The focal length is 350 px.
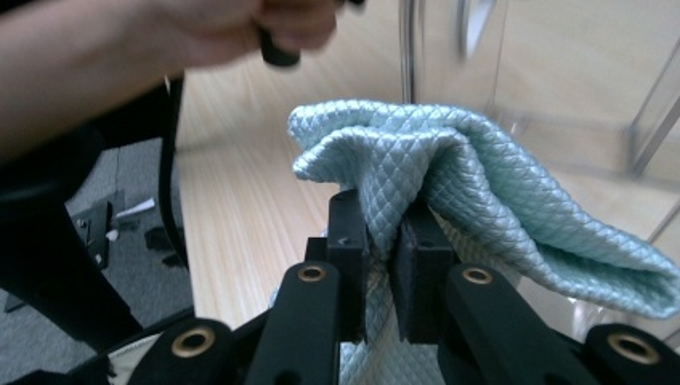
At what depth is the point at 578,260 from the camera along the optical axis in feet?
0.309

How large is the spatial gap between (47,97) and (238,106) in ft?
0.446

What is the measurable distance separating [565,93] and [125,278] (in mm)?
1205

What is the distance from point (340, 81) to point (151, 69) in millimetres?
150

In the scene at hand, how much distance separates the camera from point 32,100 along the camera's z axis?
19.4 cm

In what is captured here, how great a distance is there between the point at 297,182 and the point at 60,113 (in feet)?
0.481

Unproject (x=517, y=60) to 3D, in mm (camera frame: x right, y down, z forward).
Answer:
(138, -102, 269)

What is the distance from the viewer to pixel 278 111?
0.948 ft

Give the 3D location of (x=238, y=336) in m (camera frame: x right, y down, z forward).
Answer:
(-0.018, 0.026, 0.062)

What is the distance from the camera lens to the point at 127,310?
0.409 meters

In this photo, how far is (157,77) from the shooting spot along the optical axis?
20.6cm

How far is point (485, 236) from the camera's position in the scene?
0.296 ft

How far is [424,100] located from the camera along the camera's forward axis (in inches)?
10.22

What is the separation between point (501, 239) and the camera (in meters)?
0.089

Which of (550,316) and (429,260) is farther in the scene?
(550,316)

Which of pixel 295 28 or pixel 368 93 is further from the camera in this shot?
pixel 368 93

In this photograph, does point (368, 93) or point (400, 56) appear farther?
point (400, 56)
